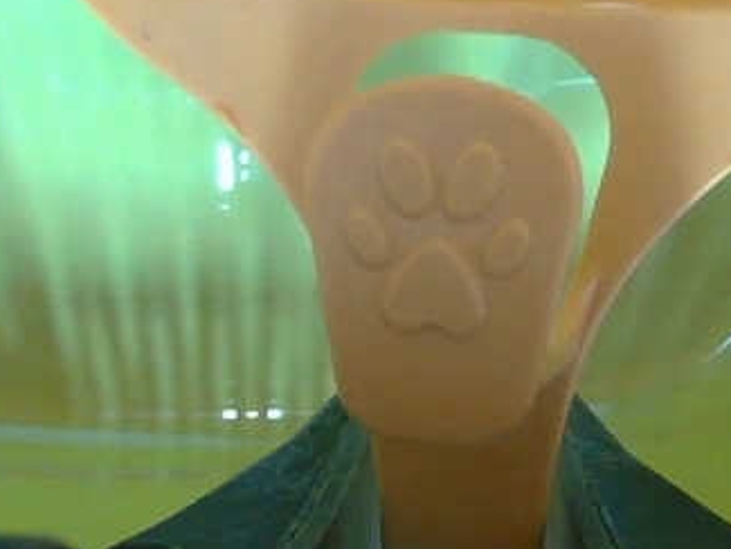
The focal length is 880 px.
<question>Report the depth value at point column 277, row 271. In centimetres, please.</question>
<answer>19.2 cm</answer>
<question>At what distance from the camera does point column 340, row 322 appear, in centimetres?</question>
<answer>9.9 cm</answer>
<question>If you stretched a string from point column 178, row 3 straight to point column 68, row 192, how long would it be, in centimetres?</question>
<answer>9.4 cm</answer>
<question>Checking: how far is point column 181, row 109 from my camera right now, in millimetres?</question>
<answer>161 mm</answer>
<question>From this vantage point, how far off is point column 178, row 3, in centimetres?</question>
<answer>8.8 cm</answer>
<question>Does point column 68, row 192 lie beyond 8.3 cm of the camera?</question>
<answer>yes</answer>
